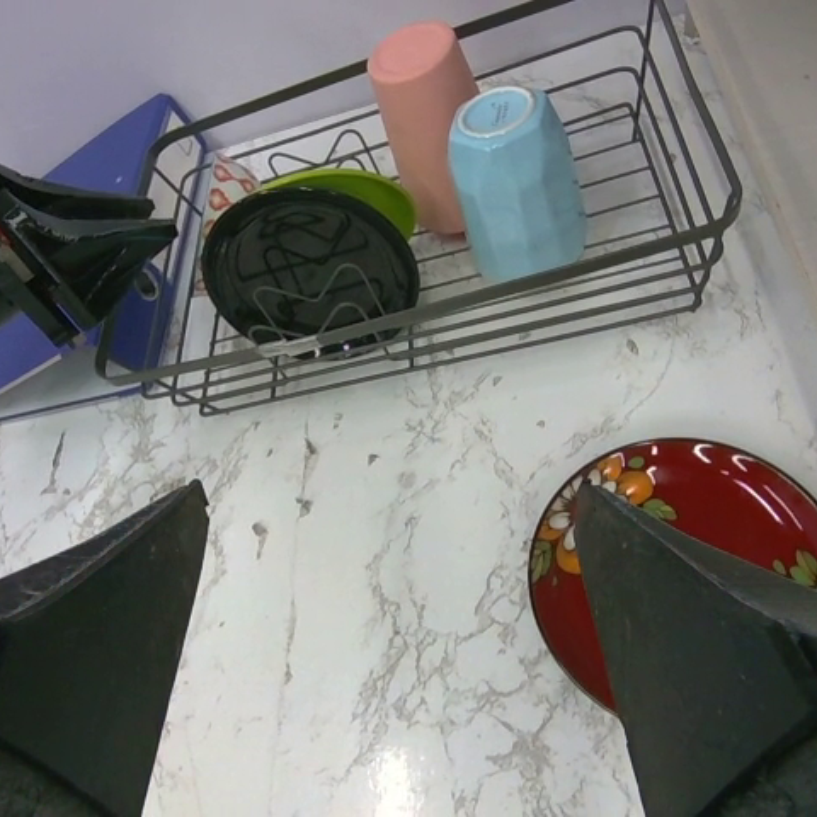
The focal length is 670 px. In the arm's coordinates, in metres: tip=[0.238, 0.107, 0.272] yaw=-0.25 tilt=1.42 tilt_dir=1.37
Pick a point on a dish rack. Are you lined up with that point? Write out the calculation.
Dish rack: at (659, 182)
Going straight down, the gripper lands at: (558, 684)
Gap right in the picture ≈ 0.118 m
Gap up in the picture ≈ 0.324 m
Picture right, in the arm's axes = (cos(yaw), sin(yaw)) = (cos(-0.25), sin(-0.25)) = (0.969, -0.247)
Picture up, in the arm's axes = (-sin(yaw), cos(yaw)) = (0.247, 0.969)
Move = gap right × picture right + gap up × picture up = 0.118 × (0.969, -0.247) + 0.324 × (0.247, 0.969) = (0.194, 0.285) m
Goal = tip + move = (0.238, 0.107) + (0.194, 0.285) = (0.432, 0.392) m
Distance to move = √(0.194² + 0.285²) = 0.345 m
Lined up (within 0.02 m)? 0.345 ≥ 0.02, so no
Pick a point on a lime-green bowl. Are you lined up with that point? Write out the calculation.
Lime-green bowl: at (378, 191)
Going straight down, the gripper lands at: (558, 684)
Gap right in the picture ≈ -0.063 m
Gap up in the picture ≈ 0.295 m
Picture right, in the arm's axes = (cos(yaw), sin(yaw)) = (cos(-0.25), sin(-0.25)) = (0.969, -0.247)
Picture up, in the arm's axes = (-sin(yaw), cos(yaw)) = (0.247, 0.969)
Move = gap right × picture right + gap up × picture up = -0.063 × (0.969, -0.247) + 0.295 × (0.247, 0.969) = (0.012, 0.301) m
Goal = tip + move = (0.238, 0.107) + (0.012, 0.301) = (0.250, 0.408) m
Distance to move = √(0.012² + 0.301²) = 0.301 m
Lined up (within 0.02 m)? 0.301 ≥ 0.02, so no
